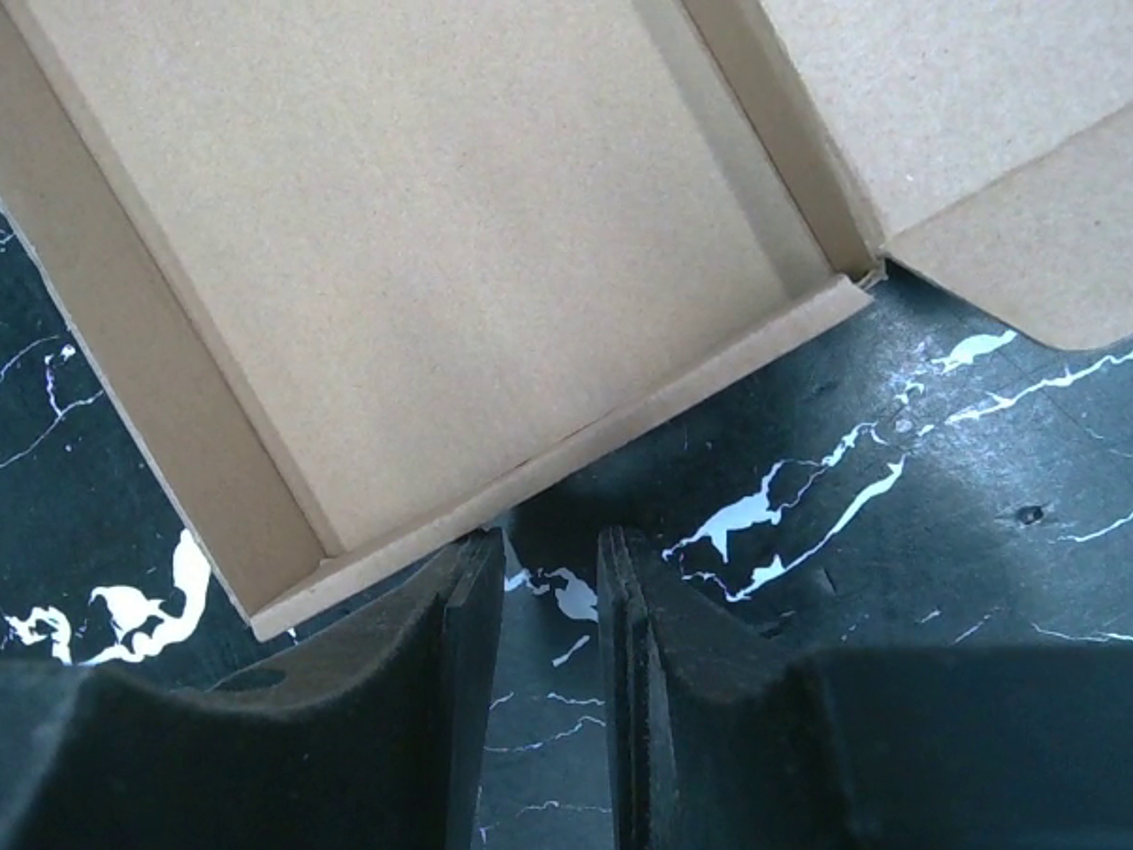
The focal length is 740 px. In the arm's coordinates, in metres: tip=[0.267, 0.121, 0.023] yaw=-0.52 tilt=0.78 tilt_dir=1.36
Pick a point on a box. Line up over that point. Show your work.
Box: pixel (388, 262)
Going straight down, the gripper lands at: (560, 529)
Error right in the picture ≈ -0.037 m
Error up in the picture ≈ 0.056 m
Picture right, in the arm's axes = (cos(yaw), sin(yaw)) = (cos(-0.52), sin(-0.52)) = (0.868, -0.497)
Picture up, in the arm's axes = (-sin(yaw), cos(yaw)) = (0.497, 0.868)
Move = error right * picture right + error up * picture up = -0.037 * (0.868, -0.497) + 0.056 * (0.497, 0.868) = (-0.004, 0.067) m
New position = tip + move = (0.267, 0.121) + (-0.004, 0.067) = (0.263, 0.188) m
Length of the move = sqrt((-0.004)^2 + 0.067^2) = 0.067 m
Already lined up (within 0.02 m)? 0.067 >= 0.02, so no
